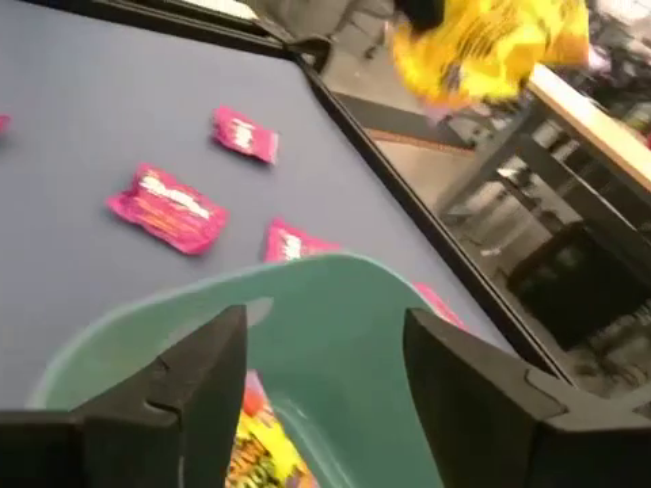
Q1. Pick the nearer of the surface at [364, 107] and the surface at [122, 323].
[A] the surface at [364, 107]
[B] the surface at [122, 323]
A1. B

Q2. How far from the camera would you say the surface at [257, 416] is?
[A] 9.7 inches
[B] 4.8 inches
A2. A

Q3. Seen from the camera, which is farther off, the surface at [346, 54] or the surface at [346, 147]?
[A] the surface at [346, 147]
[B] the surface at [346, 54]
A3. B

Q4. Depth of the surface at [441, 357] from the viewer?
[A] 3.4 inches
[B] 2.0 inches
A4. A

Q5. The surface at [356, 445] is how far from the camera?
[A] 10.4 inches
[B] 3.8 inches
[C] 6.3 inches
A5. A

Q6. What's the distance between the surface at [346, 54] and the surface at [364, 107]?
[A] 35.0 inches
[B] 17.7 inches
A6. A

